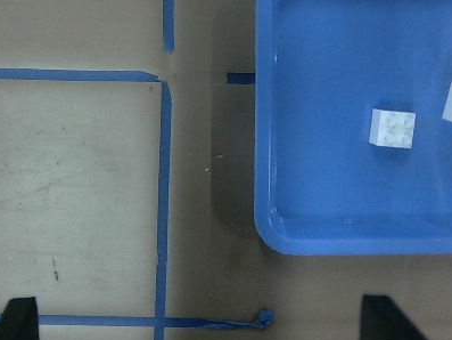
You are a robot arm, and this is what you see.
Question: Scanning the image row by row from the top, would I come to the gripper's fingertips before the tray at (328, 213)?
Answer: No.

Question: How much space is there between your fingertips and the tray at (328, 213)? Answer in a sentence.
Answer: The distance separating the tray at (328, 213) from the fingertips is 381 millimetres.

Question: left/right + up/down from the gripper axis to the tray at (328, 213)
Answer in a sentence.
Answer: It's 146 millimetres to the right and 80 millimetres down in the gripper's frame.

